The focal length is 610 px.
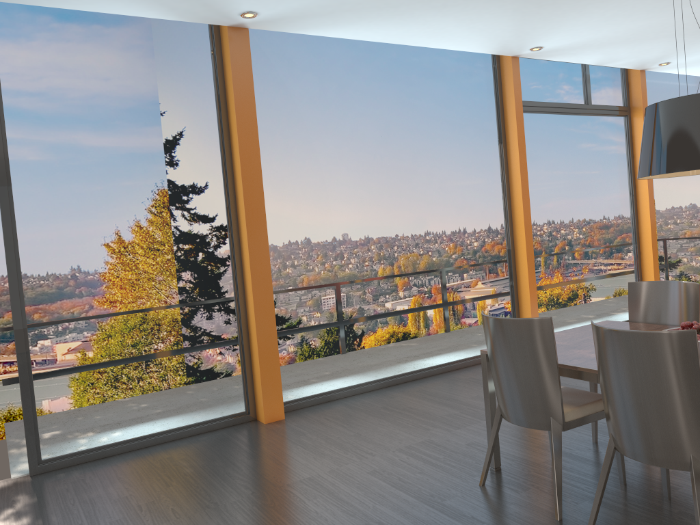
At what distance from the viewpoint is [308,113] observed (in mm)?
5297

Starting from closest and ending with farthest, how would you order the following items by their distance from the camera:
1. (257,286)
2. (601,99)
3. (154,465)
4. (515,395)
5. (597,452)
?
(515,395) < (597,452) < (154,465) < (257,286) < (601,99)

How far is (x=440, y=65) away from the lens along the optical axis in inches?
239

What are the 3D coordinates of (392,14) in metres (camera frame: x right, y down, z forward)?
(0.33, -1.91, 4.77)

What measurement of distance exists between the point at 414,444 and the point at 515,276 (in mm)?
2985

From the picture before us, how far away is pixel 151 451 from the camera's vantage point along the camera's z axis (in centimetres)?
442

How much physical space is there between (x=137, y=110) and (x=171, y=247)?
3.48ft

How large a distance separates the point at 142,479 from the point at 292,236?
2240 mm

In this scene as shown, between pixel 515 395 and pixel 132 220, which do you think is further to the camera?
pixel 132 220

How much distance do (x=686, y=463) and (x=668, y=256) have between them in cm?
637

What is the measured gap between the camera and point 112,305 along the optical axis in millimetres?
4439

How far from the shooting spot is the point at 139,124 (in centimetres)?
456

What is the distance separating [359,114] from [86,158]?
2.39 meters

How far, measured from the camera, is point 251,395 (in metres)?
4.95

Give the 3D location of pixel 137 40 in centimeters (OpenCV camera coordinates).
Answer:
(-160, -163, 455)

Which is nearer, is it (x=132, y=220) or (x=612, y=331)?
(x=612, y=331)

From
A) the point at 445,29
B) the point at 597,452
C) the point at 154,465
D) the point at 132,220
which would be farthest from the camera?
the point at 445,29

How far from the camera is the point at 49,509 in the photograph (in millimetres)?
3548

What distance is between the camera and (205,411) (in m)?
4.79

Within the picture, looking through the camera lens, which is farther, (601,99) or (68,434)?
(601,99)

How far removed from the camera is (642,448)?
2.53 metres

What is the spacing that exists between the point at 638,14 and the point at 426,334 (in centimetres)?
345

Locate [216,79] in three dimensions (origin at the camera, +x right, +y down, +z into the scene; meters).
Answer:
(-1.07, -1.42, 4.86)
